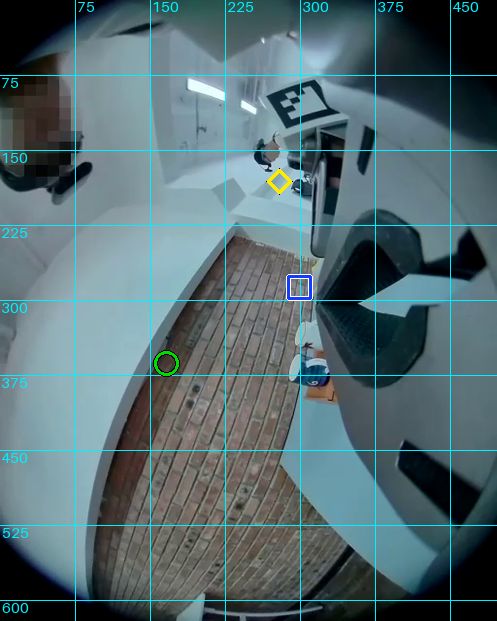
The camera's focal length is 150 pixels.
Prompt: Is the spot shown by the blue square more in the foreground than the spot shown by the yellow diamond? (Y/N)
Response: Y

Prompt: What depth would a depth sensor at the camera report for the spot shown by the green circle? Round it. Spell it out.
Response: sixty centimetres

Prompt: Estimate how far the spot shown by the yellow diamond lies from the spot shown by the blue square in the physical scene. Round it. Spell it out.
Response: two hundred twenty-nine centimetres

